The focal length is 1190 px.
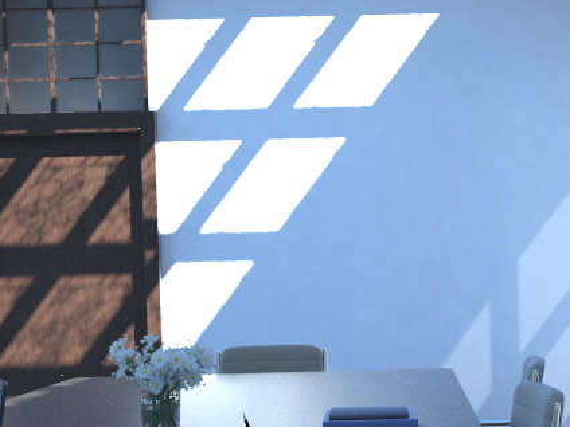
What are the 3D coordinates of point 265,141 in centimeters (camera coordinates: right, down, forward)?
(-13, -50, 852)

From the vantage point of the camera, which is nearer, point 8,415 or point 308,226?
point 8,415

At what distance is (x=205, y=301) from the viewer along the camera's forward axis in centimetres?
851

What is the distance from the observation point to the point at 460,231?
8361mm

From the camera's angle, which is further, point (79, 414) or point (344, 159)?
point (344, 159)

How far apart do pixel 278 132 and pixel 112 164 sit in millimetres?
1206

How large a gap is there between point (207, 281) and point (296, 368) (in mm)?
2655

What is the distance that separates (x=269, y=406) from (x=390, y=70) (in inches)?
181

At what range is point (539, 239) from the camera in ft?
27.2

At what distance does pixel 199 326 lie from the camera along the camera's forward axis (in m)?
8.51

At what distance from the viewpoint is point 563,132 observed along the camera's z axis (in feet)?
27.3

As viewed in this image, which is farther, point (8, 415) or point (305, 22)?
point (305, 22)

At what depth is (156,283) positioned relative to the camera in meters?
8.46

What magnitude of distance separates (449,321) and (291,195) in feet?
4.70

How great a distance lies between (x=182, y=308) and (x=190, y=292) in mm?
128

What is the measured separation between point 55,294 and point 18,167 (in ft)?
3.08

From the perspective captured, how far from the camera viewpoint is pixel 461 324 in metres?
8.32

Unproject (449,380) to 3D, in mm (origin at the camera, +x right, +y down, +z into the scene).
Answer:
(695, 708, 4976)

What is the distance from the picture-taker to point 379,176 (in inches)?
332

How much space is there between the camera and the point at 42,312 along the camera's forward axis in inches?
342

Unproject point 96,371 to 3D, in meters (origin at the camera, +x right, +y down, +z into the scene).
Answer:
(-1.34, 1.13, 8.62)
